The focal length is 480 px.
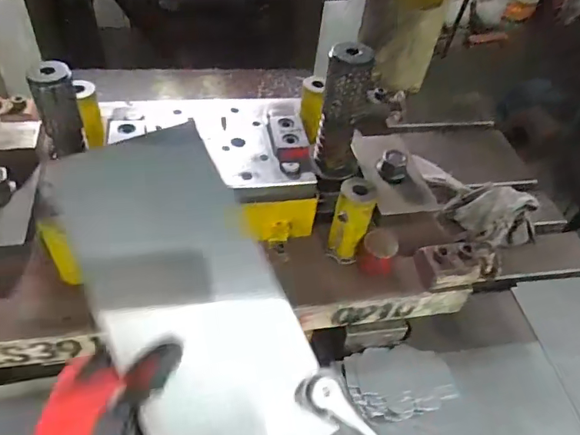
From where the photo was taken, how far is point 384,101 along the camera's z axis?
74.6cm

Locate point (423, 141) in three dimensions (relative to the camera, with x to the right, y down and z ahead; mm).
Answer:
(263, -151, 951)

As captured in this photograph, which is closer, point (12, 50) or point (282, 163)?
point (282, 163)

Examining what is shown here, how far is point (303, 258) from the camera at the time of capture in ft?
2.031

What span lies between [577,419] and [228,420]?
0.504 m

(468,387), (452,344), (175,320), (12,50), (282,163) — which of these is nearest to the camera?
(175,320)

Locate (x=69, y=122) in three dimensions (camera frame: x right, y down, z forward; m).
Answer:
(-0.225, -0.097, 0.493)

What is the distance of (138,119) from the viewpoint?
1.881 ft

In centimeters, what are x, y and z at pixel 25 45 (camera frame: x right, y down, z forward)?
(-56.2, -36.5, 102.5)

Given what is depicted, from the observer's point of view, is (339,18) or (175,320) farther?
(339,18)

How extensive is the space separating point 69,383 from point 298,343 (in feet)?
0.490

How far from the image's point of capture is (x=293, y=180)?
1.743 ft

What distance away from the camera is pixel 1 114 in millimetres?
644

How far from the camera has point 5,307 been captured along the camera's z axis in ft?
1.608

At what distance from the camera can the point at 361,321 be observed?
0.565m

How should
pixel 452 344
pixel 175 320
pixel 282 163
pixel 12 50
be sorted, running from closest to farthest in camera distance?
pixel 175 320
pixel 282 163
pixel 452 344
pixel 12 50

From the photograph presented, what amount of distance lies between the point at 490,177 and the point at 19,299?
0.868 meters

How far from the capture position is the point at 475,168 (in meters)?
1.015

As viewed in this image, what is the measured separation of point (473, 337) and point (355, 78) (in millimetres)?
415

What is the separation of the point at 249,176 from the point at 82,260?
0.231 metres

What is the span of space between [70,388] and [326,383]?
161 millimetres

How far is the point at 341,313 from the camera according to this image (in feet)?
1.793

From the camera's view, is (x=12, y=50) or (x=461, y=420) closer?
(x=461, y=420)
